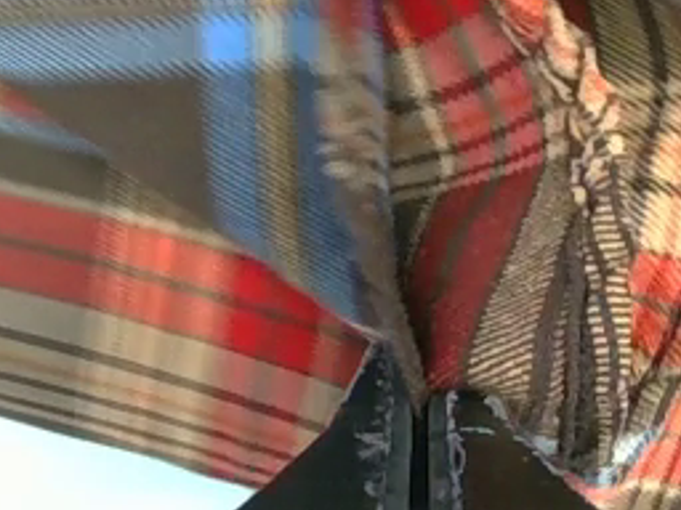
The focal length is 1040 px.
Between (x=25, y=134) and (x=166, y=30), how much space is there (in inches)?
1.55

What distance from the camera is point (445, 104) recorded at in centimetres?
14.9

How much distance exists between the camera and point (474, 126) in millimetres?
149

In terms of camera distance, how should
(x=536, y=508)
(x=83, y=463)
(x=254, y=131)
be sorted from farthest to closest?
1. (x=83, y=463)
2. (x=254, y=131)
3. (x=536, y=508)

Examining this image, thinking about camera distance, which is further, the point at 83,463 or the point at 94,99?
the point at 83,463

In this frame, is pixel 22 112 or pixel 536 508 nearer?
pixel 536 508

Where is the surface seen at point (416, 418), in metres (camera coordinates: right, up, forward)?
(0.009, -0.018, 0.116)

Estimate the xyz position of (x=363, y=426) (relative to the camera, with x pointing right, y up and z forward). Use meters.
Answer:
(0.002, -0.018, 0.110)

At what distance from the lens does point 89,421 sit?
18.9 cm

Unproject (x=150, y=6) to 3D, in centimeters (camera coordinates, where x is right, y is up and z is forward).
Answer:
(-2.8, 3.7, 15.7)

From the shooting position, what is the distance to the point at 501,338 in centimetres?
14.3

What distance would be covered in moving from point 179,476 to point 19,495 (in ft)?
0.11

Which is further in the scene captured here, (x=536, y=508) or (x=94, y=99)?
(x=94, y=99)

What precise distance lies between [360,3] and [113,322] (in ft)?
0.24

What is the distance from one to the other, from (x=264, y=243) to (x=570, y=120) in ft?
0.17

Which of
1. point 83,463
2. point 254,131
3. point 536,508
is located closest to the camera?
point 536,508

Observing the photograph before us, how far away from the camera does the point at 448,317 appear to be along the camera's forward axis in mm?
145

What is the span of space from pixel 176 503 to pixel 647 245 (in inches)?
4.12

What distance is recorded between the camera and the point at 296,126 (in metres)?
0.15

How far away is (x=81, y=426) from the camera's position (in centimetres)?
19.0

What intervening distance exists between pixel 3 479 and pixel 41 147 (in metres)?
0.07

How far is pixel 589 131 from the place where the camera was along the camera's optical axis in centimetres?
14.4

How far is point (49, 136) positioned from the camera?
0.594ft
